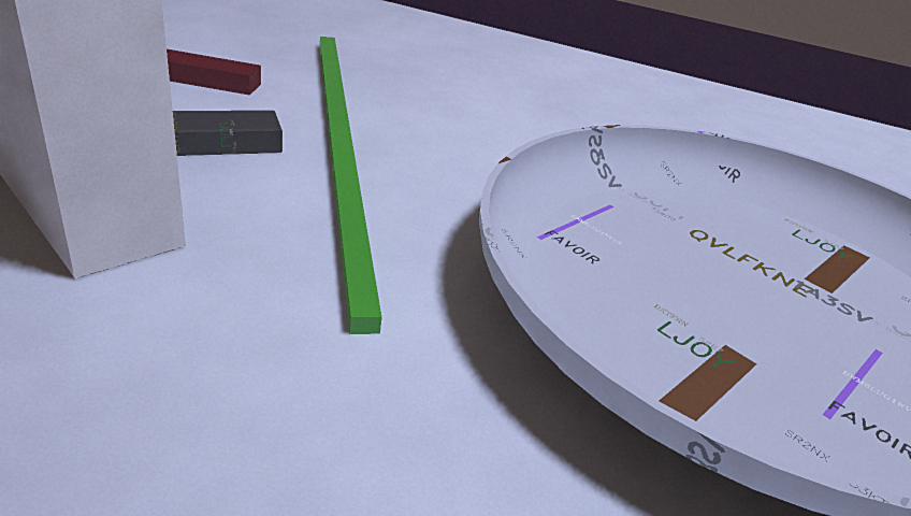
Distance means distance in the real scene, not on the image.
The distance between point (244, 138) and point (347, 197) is 0.062 m.
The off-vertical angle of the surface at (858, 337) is 90°.
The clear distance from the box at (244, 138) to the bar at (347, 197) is 0.021 m.
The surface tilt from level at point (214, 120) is 0°.
